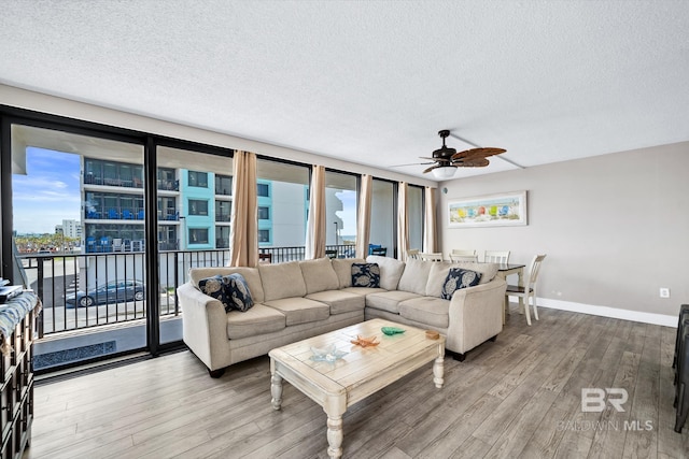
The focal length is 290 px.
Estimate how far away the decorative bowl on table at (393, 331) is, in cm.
245.7
